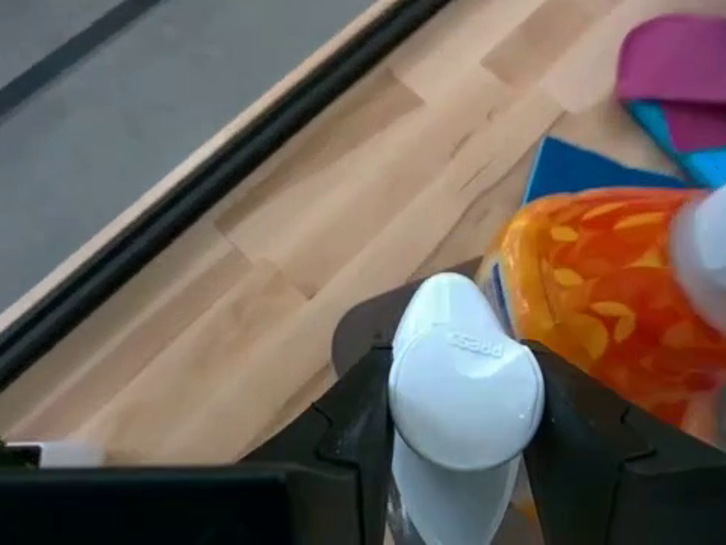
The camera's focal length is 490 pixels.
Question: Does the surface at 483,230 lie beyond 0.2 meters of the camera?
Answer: yep

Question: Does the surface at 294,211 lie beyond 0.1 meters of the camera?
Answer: yep

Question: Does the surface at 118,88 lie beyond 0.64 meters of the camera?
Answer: yep

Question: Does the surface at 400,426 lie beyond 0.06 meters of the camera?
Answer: yep

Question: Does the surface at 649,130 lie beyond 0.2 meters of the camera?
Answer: yep

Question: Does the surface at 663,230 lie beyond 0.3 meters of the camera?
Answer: nope

